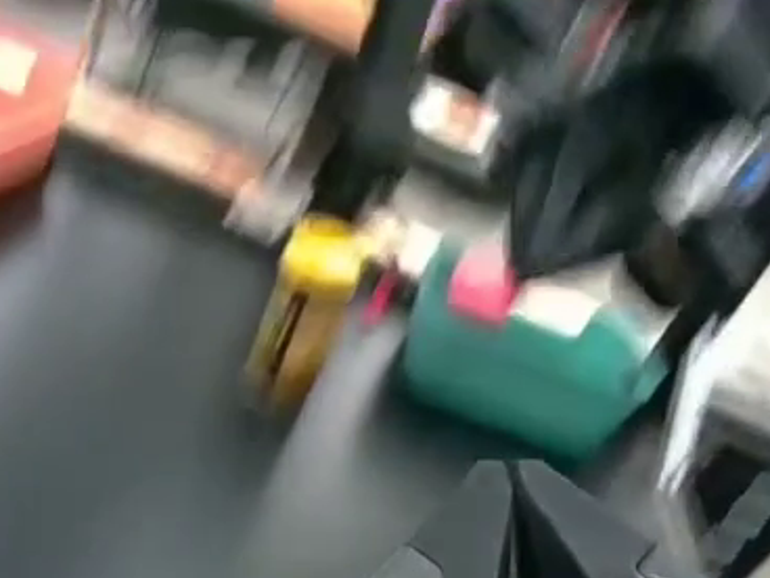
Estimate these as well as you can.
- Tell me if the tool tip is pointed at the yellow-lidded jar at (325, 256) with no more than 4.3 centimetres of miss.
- No
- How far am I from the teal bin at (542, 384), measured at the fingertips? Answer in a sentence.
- Distance from the claw tips to the teal bin is estimated at 41.2 centimetres.
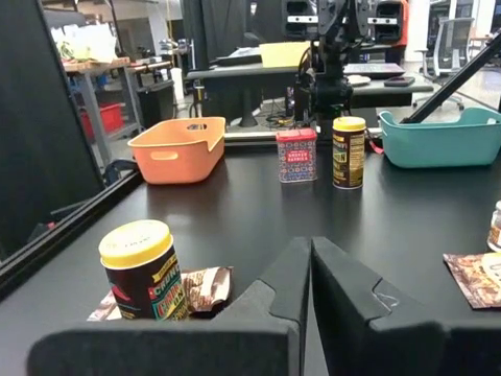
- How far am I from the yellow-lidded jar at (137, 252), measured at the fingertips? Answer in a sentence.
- Distance from the claw tips to the yellow-lidded jar at (137, 252) is estimated at 16.0 centimetres.
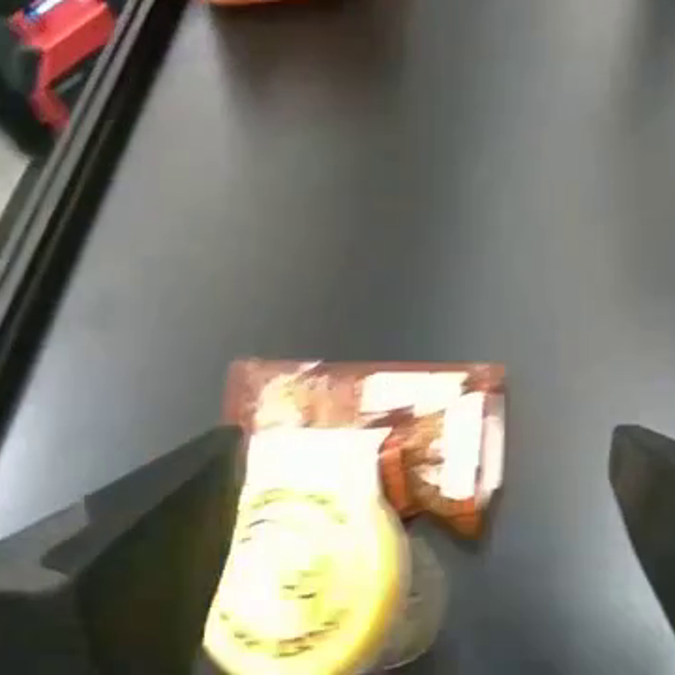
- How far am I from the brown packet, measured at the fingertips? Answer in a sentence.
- Distance from the claw tips to the brown packet is estimated at 13.6 centimetres.
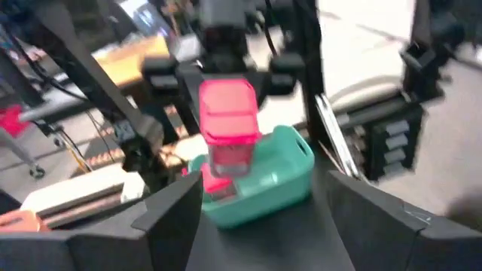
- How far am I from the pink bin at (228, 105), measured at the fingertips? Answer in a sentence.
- Distance from the claw tips to the pink bin at (228, 105) is estimated at 11.6 centimetres.
